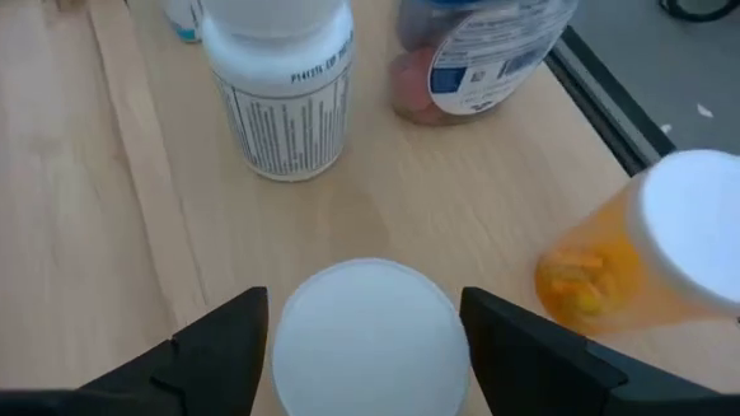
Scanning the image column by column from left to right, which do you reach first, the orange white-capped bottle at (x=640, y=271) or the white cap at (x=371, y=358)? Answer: The white cap.
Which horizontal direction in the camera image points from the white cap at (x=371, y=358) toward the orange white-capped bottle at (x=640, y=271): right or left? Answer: Right.
